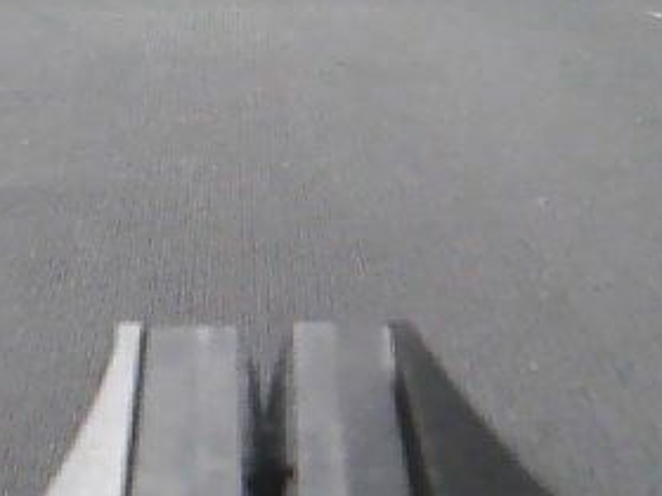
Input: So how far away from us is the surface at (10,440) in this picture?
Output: 14.4 inches.
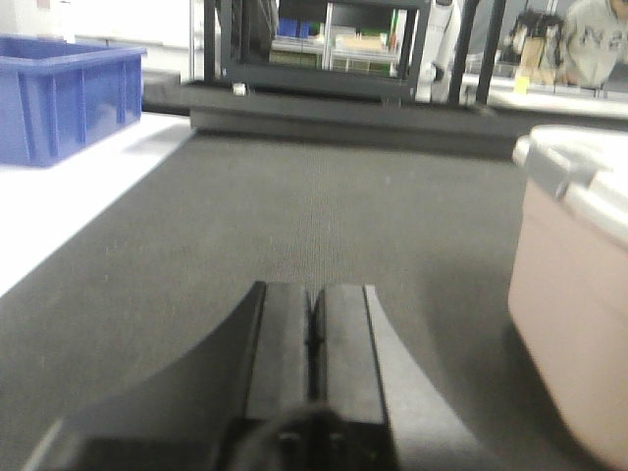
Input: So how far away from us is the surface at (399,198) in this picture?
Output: 27.8 inches.
